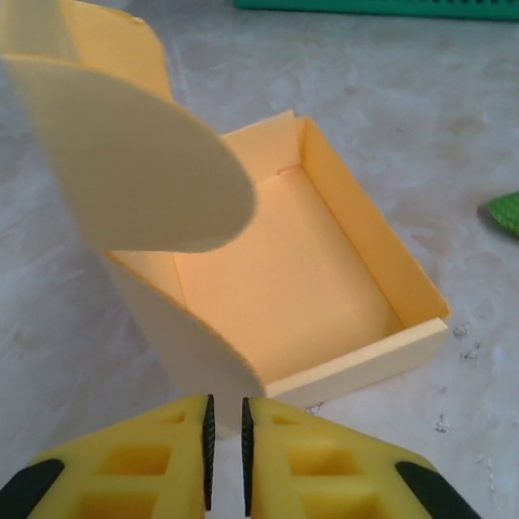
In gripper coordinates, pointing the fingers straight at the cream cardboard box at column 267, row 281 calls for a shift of 2.2cm to the right and 4.1cm down.
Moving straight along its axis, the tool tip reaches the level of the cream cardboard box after 13.9cm.
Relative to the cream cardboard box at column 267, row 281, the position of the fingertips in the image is lower.
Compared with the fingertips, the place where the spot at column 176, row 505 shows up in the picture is lower.
